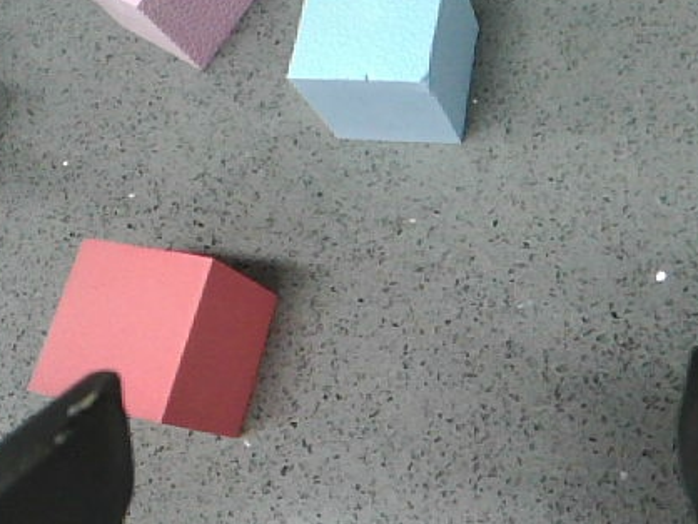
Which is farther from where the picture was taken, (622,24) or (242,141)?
(242,141)

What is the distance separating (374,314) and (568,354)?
0.08 metres

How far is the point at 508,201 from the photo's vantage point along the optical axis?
343 millimetres

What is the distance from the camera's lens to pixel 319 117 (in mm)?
386

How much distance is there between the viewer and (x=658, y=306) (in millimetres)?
311

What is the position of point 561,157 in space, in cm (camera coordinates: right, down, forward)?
(9.0, -4.4, 34.1)

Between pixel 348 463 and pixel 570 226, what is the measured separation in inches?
5.14

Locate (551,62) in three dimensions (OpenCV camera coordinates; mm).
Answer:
(90, -88, 355)

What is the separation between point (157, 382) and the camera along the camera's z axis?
0.31 m

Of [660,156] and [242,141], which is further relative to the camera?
[242,141]

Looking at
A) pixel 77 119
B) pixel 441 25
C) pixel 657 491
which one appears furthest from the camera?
pixel 77 119

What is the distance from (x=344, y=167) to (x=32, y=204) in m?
0.17

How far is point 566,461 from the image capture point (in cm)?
30.8

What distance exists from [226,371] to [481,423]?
0.10m

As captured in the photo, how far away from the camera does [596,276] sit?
1.057 feet

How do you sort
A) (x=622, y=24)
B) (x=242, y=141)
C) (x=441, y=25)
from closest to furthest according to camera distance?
(x=441, y=25), (x=622, y=24), (x=242, y=141)

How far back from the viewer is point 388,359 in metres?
0.34

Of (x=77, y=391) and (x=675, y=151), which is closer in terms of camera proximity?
(x=77, y=391)

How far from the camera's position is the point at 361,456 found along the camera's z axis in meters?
0.33

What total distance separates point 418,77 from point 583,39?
0.10 meters

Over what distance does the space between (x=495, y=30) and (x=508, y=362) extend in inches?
6.00

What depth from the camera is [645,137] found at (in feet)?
1.09

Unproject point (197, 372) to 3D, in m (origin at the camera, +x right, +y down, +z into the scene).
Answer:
(-0.056, 0.041, 0.317)
